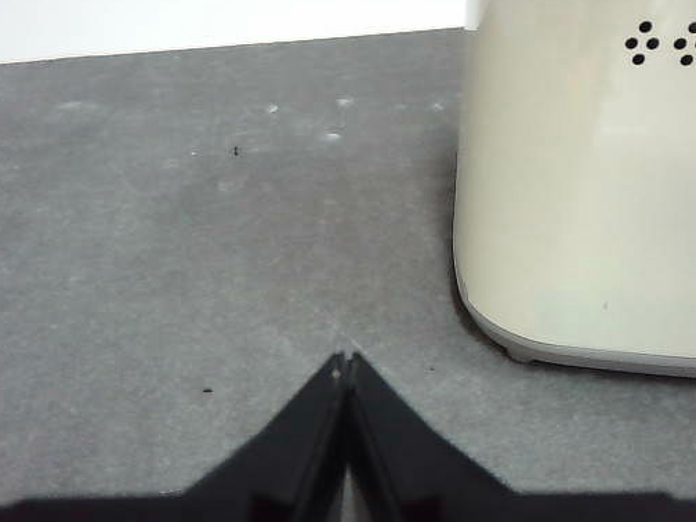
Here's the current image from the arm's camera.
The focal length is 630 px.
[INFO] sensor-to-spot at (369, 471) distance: 95 mm
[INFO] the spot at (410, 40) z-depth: 677 mm
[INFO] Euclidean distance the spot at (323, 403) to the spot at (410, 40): 634 mm
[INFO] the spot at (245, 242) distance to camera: 372 mm
